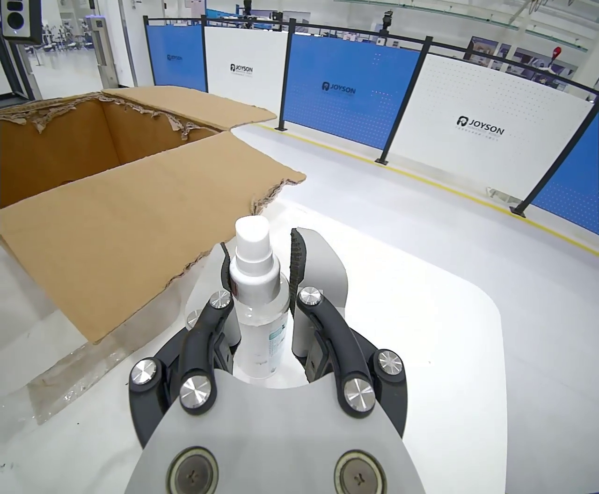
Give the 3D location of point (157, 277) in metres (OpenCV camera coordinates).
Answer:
(-0.073, 0.019, 0.139)

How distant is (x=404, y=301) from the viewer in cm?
32.1

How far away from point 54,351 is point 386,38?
3067 mm

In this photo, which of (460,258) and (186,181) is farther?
(460,258)

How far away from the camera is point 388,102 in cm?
230.1

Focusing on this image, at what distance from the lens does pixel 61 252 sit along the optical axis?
0.136 metres

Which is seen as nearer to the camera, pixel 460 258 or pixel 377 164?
pixel 460 258

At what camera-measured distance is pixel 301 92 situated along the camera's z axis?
2.775 m

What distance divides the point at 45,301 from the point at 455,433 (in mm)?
473

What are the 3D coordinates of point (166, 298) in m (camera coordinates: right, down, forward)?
(-0.141, 0.065, 0.288)

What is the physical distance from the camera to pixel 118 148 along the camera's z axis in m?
0.445

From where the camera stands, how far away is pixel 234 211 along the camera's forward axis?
187 mm

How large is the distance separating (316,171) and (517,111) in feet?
6.085

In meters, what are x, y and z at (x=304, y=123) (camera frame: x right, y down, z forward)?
(0.308, -1.610, 2.953)

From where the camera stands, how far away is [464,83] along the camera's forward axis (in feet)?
6.117

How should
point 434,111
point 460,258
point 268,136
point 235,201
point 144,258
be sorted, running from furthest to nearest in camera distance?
point 268,136
point 434,111
point 460,258
point 235,201
point 144,258

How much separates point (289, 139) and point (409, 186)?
1.546 m

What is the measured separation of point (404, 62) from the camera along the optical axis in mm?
2048

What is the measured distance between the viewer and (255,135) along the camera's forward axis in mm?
2836

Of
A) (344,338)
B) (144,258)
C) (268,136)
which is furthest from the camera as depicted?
(268,136)

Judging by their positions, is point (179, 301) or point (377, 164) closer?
point (179, 301)

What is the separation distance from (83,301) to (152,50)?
497.0 centimetres

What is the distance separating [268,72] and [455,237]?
2.877m
